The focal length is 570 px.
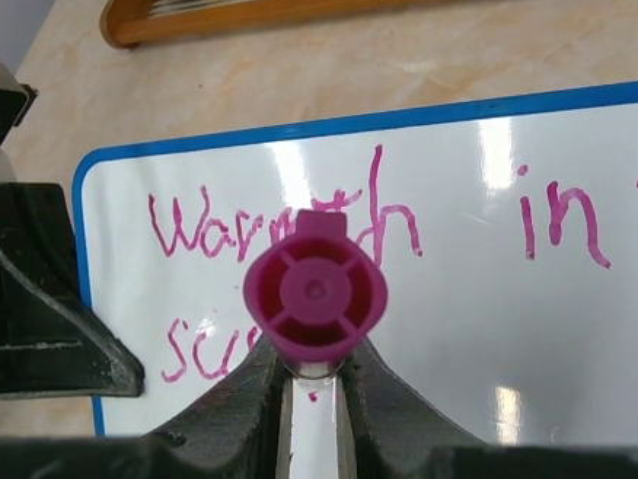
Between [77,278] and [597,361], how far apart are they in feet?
0.73

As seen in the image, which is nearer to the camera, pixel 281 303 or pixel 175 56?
pixel 281 303

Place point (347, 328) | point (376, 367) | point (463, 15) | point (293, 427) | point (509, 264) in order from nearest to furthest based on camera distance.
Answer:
point (347, 328) < point (376, 367) < point (509, 264) < point (293, 427) < point (463, 15)

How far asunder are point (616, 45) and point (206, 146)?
0.25m

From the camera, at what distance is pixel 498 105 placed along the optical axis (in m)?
0.17

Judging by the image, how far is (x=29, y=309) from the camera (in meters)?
0.26

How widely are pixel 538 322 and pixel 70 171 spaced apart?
1.608 feet

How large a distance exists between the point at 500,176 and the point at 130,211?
15.4 centimetres

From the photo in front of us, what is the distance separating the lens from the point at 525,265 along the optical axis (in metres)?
0.17

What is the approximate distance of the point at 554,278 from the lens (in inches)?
6.34

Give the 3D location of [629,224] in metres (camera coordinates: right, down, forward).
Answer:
(0.084, -0.004, 0.152)

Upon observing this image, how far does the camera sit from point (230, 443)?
73 millimetres

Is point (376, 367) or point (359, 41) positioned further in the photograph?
point (359, 41)

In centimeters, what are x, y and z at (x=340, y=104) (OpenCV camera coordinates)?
(1.5, -9.6, 40.8)

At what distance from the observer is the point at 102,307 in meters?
0.26

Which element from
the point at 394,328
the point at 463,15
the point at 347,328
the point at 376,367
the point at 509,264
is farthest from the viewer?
the point at 463,15

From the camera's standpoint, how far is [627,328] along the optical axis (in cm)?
15.2

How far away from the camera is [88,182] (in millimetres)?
256

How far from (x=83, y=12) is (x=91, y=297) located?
0.54 meters

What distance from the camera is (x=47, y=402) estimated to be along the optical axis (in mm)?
422

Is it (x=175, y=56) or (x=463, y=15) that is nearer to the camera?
(x=463, y=15)

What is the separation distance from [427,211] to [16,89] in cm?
21.6

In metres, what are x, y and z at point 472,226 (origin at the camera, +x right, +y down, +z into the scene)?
(0.047, -0.004, 0.174)
